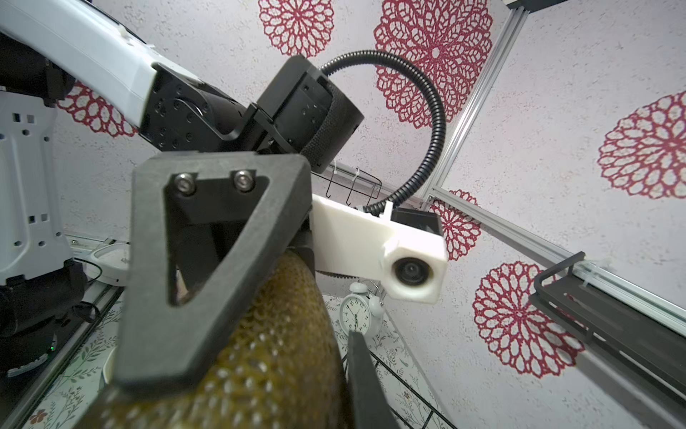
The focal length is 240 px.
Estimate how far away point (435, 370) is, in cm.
64.2
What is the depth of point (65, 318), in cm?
35.5
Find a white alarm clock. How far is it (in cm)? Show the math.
Pixel: (360, 313)
Edges: (340, 306), (383, 313)
Span in the image = √((383 - 340)² + (313 - 306)²) = 44 px
Real span ≈ 12.1 cm
Distance = focal length × real span / span in the image = 240 × 12.1 / 44 = 66.0 cm
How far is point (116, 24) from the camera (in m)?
0.227
